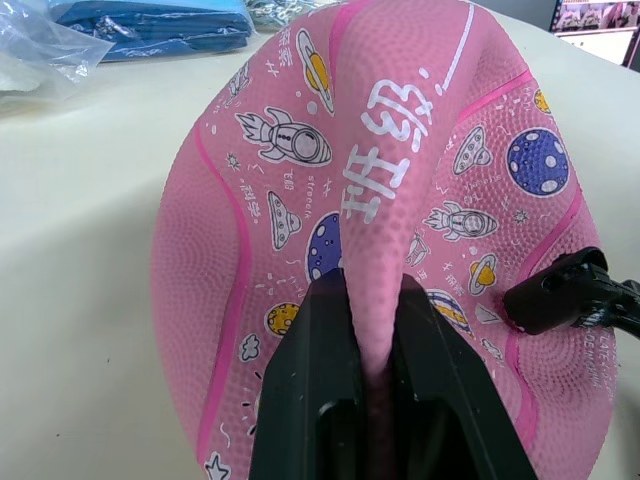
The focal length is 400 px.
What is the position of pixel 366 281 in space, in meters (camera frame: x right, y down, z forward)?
(0.008, 0.006, 0.062)

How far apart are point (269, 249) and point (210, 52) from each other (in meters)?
0.350

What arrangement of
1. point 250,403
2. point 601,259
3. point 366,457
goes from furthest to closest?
point 601,259 → point 250,403 → point 366,457

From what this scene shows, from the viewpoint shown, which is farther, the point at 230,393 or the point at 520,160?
the point at 520,160

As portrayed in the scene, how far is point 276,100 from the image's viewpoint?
115mm

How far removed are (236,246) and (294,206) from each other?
0.022 m

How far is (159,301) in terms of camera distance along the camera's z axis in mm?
122

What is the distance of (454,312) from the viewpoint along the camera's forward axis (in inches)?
4.96

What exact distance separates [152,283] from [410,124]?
100 mm

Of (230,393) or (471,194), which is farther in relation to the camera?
(471,194)

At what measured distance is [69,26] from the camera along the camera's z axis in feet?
1.062

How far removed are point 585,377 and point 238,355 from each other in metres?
0.108

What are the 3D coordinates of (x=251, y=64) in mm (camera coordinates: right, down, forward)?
(-21, -56, 121)

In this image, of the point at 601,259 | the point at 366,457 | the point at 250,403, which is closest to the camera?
the point at 366,457

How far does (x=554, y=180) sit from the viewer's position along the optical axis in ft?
0.444

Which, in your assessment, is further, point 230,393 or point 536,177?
point 536,177

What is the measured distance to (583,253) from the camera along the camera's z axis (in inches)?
4.63

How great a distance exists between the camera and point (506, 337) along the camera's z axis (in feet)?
0.412

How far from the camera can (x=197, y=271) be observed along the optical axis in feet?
0.393

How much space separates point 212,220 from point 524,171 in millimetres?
109

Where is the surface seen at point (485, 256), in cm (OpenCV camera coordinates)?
(6.0, 0.5, 13.7)

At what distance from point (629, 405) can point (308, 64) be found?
237 mm

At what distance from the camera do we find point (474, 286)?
0.437ft
